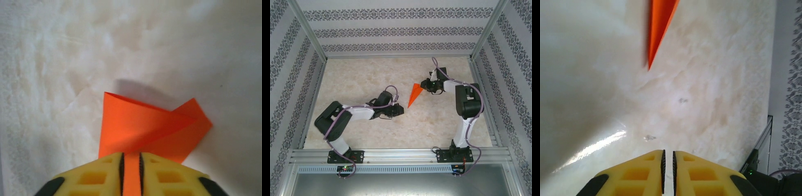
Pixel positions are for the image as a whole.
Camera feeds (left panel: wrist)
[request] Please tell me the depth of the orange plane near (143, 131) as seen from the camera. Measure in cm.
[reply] 10.7 cm
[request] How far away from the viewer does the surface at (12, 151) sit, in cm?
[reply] 45.5 cm
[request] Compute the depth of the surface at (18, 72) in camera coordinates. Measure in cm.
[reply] 35.2 cm
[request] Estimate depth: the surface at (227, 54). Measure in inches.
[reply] 3.2 in
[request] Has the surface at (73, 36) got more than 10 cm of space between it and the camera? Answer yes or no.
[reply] yes
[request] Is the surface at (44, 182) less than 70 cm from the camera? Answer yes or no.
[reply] yes
